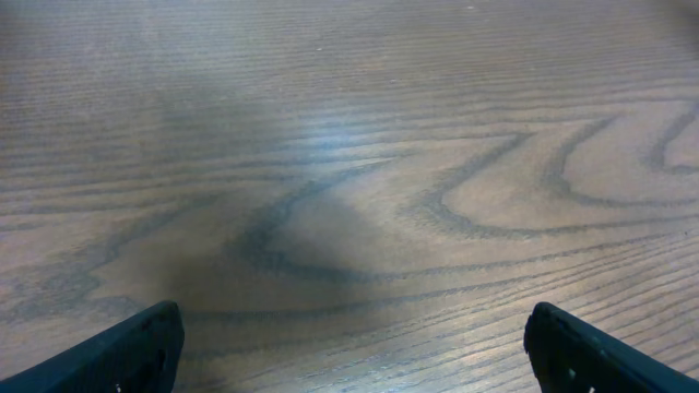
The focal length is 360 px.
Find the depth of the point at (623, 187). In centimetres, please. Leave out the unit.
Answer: 26.0
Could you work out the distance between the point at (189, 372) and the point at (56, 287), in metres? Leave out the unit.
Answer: 0.079
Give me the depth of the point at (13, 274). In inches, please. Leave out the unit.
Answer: 6.8
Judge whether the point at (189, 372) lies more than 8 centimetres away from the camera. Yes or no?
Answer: yes
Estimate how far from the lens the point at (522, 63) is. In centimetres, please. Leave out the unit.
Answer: 29.0
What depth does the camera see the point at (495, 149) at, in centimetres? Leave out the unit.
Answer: 25.2
